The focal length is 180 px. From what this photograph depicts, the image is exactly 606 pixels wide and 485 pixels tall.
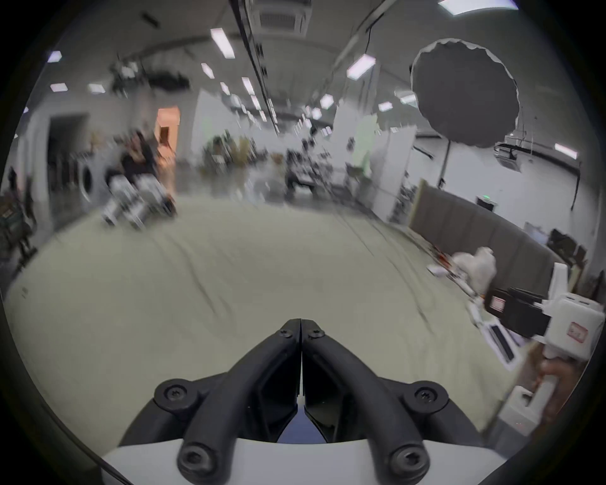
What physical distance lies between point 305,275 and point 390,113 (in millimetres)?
7557

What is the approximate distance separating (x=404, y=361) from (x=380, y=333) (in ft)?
0.270

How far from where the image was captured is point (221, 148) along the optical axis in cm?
531.9

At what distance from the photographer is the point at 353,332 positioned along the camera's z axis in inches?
12.81

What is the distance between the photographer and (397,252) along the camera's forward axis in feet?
2.398

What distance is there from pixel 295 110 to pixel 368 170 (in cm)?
451.1

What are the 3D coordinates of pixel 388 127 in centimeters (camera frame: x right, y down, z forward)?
(320.1, -437.3, 534.8)

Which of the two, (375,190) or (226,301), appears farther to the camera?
(375,190)

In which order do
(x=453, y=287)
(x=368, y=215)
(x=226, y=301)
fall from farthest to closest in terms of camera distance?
(x=368, y=215), (x=453, y=287), (x=226, y=301)

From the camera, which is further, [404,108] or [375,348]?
[404,108]

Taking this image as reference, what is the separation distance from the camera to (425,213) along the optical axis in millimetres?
1019

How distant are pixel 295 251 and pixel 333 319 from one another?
0.283m

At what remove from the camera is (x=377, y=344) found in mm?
302

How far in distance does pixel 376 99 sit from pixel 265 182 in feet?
17.025

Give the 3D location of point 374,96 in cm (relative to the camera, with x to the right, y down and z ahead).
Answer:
(243.8, -500.2, 445.8)

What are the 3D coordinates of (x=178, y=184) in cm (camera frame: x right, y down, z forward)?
(-282.7, -132.4, 328.7)

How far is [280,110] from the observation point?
18.489 feet

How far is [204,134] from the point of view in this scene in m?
4.927

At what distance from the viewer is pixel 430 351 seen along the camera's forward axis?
28.2 cm

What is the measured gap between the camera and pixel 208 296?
0.333 metres

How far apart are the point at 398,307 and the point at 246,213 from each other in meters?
0.725

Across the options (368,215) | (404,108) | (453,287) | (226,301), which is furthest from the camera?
(404,108)

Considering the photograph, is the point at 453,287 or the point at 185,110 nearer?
the point at 453,287
